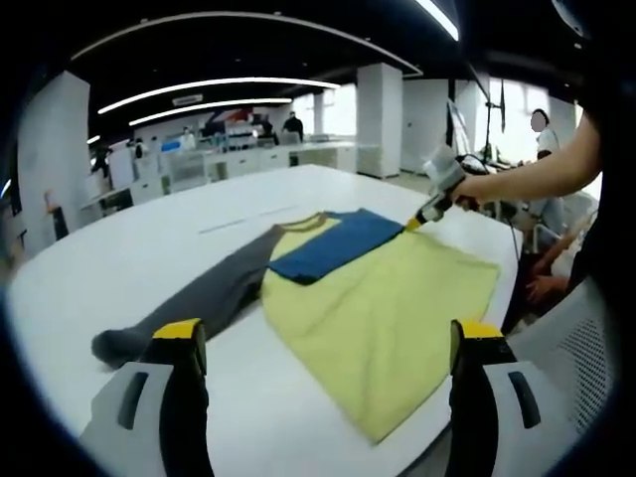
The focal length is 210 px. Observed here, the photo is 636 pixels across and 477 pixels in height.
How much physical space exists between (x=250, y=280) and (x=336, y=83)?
6.430 meters

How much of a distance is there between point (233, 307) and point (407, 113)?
577.2 centimetres

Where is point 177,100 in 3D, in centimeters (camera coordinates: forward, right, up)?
(397.4, -430.3, 381.5)

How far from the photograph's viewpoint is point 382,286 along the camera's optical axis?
0.979ft

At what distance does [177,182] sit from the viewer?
1902 millimetres

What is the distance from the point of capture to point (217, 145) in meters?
5.057

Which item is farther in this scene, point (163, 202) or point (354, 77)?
point (354, 77)

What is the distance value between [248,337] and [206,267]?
18.4cm

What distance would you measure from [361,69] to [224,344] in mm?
5562

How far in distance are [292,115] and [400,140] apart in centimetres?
271.2

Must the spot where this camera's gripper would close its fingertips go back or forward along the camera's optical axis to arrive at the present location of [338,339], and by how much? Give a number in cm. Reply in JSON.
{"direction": "forward", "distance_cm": 9.2}

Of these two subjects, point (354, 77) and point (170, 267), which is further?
point (354, 77)

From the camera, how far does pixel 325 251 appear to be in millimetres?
374

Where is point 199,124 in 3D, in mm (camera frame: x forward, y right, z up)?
(4816, -3813, 3247)

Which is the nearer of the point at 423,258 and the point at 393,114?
the point at 423,258

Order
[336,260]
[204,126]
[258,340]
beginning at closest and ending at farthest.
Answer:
[258,340] → [336,260] → [204,126]

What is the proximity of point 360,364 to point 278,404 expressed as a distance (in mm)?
93

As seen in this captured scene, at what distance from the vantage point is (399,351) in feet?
0.650

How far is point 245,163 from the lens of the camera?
94.22 inches

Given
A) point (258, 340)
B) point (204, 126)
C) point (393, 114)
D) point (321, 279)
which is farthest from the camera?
point (204, 126)

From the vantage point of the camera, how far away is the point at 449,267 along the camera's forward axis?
0.331 metres

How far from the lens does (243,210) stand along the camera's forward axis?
1.923 feet

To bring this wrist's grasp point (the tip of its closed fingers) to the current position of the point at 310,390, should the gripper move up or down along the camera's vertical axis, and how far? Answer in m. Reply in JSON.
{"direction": "down", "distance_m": 0.100}

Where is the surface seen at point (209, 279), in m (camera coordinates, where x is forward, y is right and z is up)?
(0.303, -0.194, -0.076)

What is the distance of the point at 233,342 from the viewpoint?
8.14 inches

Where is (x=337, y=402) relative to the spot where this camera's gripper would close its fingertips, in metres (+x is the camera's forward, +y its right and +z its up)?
(0.025, 0.012, -0.107)

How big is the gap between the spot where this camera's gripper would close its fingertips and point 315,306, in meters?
0.145
